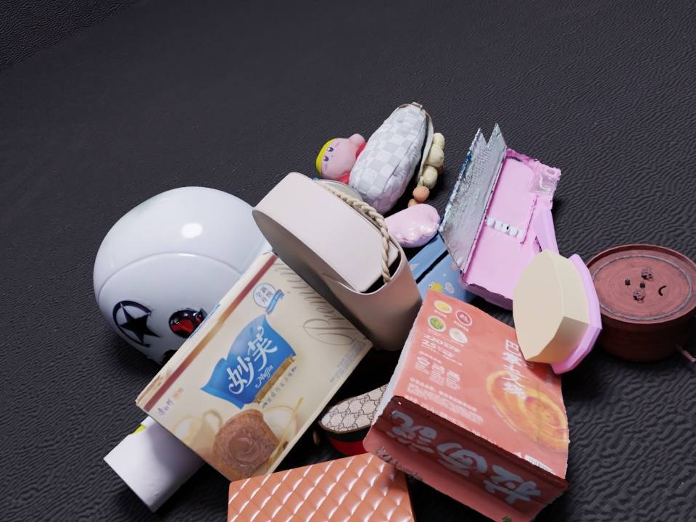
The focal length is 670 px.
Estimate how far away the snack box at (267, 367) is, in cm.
70.3
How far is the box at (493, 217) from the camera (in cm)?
83.6
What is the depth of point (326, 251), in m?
0.698
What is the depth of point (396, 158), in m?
0.944
